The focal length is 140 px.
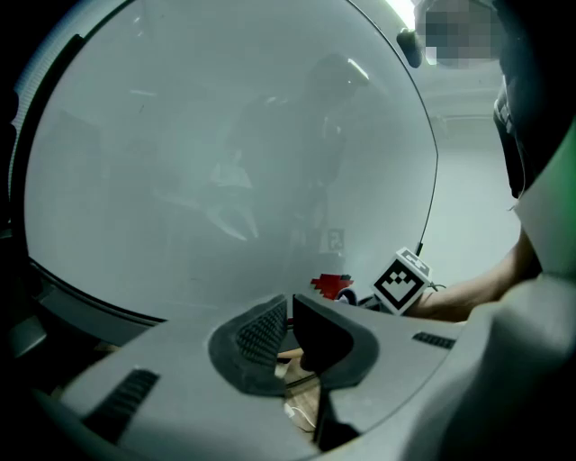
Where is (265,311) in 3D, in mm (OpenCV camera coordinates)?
(-15, 53, 79)

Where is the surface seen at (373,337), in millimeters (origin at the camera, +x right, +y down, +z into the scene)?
(37, 48, 44)

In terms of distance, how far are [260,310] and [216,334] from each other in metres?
0.033

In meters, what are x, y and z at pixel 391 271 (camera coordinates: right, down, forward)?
(0.141, 0.058, 0.155)

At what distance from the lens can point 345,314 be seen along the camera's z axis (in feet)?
0.218

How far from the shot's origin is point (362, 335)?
4.8 centimetres

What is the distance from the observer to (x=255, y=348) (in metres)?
0.064

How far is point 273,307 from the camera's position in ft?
0.284

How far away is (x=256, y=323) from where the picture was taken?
67 millimetres

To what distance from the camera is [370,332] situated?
1.88 inches

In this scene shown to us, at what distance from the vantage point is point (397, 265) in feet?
0.499

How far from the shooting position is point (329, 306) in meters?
0.080

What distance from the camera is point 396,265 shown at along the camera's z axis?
15.3 centimetres
